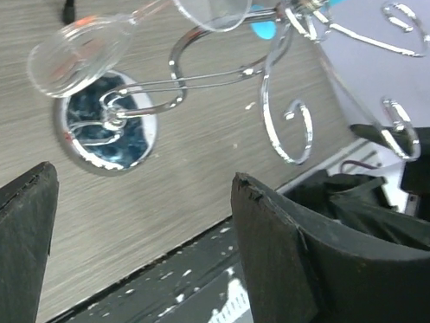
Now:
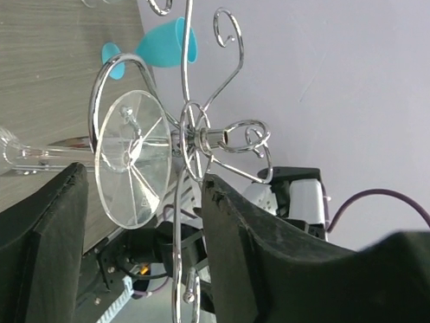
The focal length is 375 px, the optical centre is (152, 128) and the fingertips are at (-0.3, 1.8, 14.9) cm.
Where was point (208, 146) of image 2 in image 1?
[317, 2]
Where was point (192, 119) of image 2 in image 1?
out of view
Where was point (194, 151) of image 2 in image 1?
[302, 12]
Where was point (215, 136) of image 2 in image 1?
out of view
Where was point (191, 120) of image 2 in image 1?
out of view
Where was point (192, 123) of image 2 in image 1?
out of view
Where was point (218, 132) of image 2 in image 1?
out of view
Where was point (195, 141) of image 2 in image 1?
[301, 1]
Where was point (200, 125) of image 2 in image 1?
out of view
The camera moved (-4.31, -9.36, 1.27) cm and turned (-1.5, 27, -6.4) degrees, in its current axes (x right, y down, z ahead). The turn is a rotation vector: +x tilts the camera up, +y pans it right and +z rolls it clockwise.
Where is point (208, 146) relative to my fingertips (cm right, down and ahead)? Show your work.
In image 1: (317, 2)
Lens distortion: small
With the camera's turn undone = (317, 2) rotated by (1.5, -27, 6.4) degrees = (144, 11)
Disparity in y = 11 - 146 = -135 px
Pixels from centre = 11 - 128 = -117 px
Depth = (focal length * move down - pixels from centre * move ahead) / disparity = (375 * (-9.36) - (-117) * 1.27) / (-135) = (-3510 - (-148.59)) / (-135) = -3361.41 / (-135) = 24.9 cm
Right of the camera = (x - centre x) * depth / focal length = (208 - 152) * 24.9 / 375 = 3.7 cm
Down from the camera = (y - centre y) * depth / focal length = (146 - 128) * 24.9 / 375 = 1.2 cm
Offset = (right, down, depth) - fingertips = (3.7, 1.2, 24.9) - (-0.3, 1.8, 14.9) = (4.0, -0.6, 10.0) cm
Would the fingertips close on that exact spot? no
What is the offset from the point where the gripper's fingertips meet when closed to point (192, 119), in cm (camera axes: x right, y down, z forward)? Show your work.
In image 1: out of view, so can't triangulate
Estimated depth: about 25.8 cm
Right of the camera = (x - centre x) * depth / focal length = (192 - 152) * 25.8 / 375 = 2.8 cm
Down from the camera = (y - centre y) * depth / focal length = (119 - 128) * 25.8 / 375 = -0.6 cm
Offset = (right, down, depth) - fingertips = (2.8, -0.6, 25.8) - (-0.3, 1.8, 14.9) = (3.1, -2.4, 10.9) cm
Would the fingertips close on that exact spot? no
